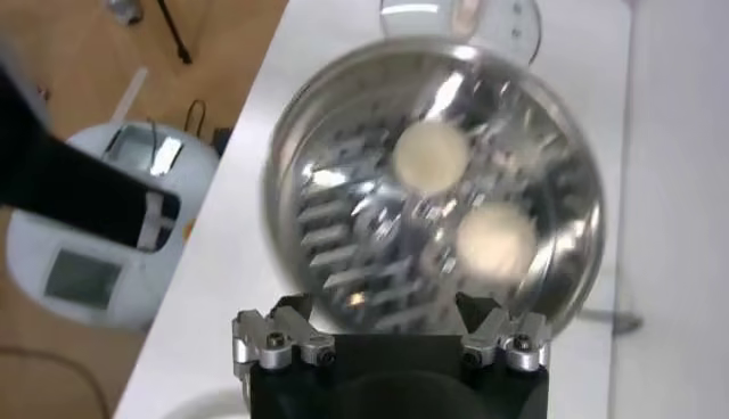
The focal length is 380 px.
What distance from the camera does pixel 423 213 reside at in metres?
0.387

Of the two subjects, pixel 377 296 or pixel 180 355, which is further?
pixel 180 355

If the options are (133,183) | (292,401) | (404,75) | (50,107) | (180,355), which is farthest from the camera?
(50,107)

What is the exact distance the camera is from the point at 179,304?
0.481 m

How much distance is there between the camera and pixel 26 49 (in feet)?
4.694

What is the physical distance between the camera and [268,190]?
31.6 cm

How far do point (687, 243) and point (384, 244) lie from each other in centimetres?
36.6

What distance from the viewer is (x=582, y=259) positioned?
0.313 meters

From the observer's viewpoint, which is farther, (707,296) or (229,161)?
(229,161)

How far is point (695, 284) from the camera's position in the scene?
1.368 ft

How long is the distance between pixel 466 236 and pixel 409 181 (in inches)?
3.06

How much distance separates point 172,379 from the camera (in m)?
0.456

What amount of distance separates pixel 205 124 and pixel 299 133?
46.78 inches

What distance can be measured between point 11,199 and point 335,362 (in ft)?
2.912

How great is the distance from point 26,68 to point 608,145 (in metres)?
1.905

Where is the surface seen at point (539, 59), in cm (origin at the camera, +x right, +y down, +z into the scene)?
(28.6, -25.8, 62.8)

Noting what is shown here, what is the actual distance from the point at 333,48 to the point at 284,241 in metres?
0.391

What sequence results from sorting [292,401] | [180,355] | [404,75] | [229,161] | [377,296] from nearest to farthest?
[292,401], [377,296], [404,75], [180,355], [229,161]

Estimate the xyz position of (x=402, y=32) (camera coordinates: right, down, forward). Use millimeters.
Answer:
(56, -299, 619)

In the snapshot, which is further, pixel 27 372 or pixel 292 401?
pixel 27 372

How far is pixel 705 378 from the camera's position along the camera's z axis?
14.99 inches

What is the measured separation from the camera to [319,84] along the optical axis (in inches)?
13.28

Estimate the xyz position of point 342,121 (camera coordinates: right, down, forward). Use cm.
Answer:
(-2.8, -9.9, 40.3)
